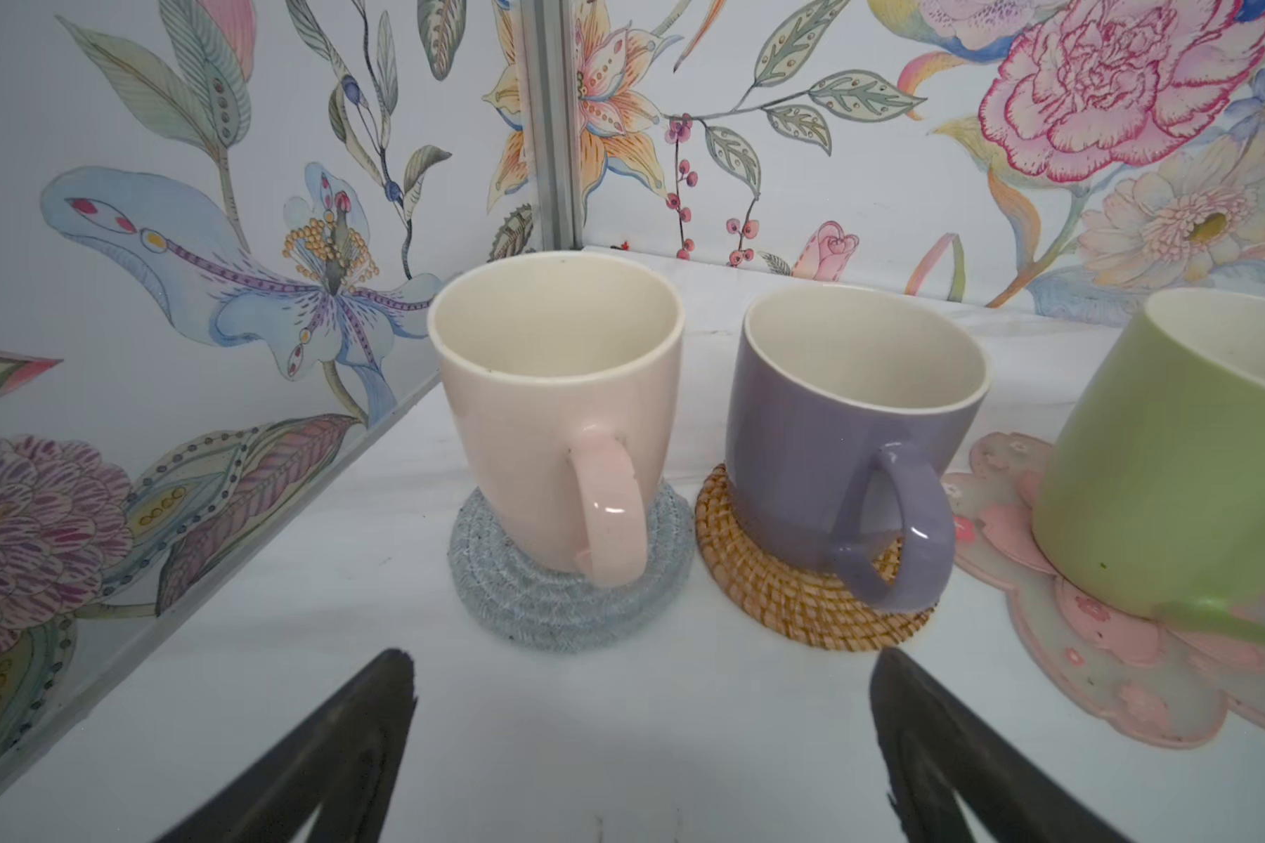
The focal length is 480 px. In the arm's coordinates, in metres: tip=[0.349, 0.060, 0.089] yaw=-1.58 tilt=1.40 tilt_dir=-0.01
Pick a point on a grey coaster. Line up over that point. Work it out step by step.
Grey coaster: pixel (538, 607)
Going straight down, the gripper lands at: (632, 824)
Error right in the image ≈ -0.039 m
Error up in the image ≈ 0.066 m
Image right, in the arm's axes = (cos(yaw), sin(yaw)) = (cos(-1.58), sin(-1.58)) = (-0.009, -1.000)
Image up, in the arm's axes = (-sin(yaw), cos(yaw)) = (1.000, -0.009)
Move = error right × image right + error up × image up = -0.039 × (-0.009, -1.000) + 0.066 × (1.000, -0.009) = (0.066, 0.038) m
New position = tip + move = (0.349, 0.060) + (0.066, 0.038) = (0.415, 0.098) m
Length of the move = √(0.066² + 0.038²) = 0.076 m
Lined up already (within 0.02 m)? 0.076 ≥ 0.02, so no
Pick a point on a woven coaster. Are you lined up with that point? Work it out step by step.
Woven coaster: pixel (800, 601)
Going straight down, the gripper lands at: (632, 824)
Error right in the image ≈ 0.068 m
Error up in the image ≈ 0.066 m
Image right, in the arm's axes = (cos(yaw), sin(yaw)) = (cos(-1.58), sin(-1.58)) = (-0.009, -1.000)
Image up, in the arm's axes = (-sin(yaw), cos(yaw)) = (1.000, -0.009)
Move = error right × image right + error up × image up = 0.068 × (-0.009, -1.000) + 0.066 × (1.000, -0.009) = (0.065, -0.069) m
New position = tip + move = (0.349, 0.060) + (0.065, -0.069) = (0.414, -0.009) m
Length of the move = √(0.065² + (-0.069)²) = 0.095 m
Lined up (within 0.02 m)? 0.095 ≥ 0.02, so no
